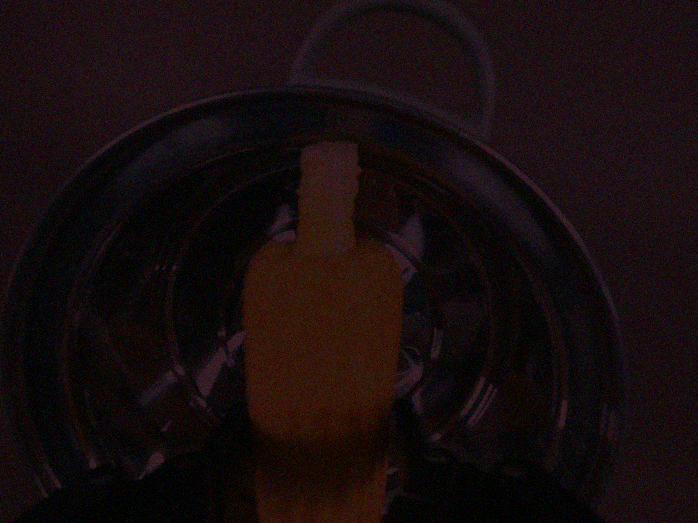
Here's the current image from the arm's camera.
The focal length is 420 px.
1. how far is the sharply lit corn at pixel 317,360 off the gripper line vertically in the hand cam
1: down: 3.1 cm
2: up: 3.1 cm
2
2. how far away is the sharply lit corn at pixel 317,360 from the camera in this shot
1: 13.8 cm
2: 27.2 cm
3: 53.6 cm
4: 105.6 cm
1
